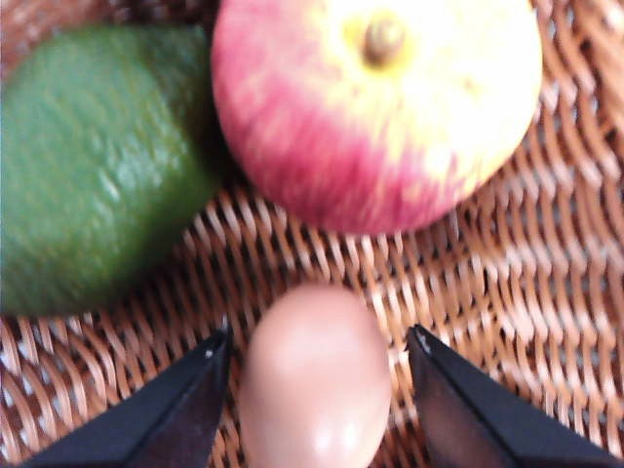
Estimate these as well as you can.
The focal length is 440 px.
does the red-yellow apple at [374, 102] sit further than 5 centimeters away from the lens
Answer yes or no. Yes
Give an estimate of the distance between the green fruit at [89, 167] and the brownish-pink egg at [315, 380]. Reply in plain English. That's roughly 7.1 centimeters.
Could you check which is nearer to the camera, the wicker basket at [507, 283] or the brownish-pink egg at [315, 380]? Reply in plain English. The closer one is the brownish-pink egg.
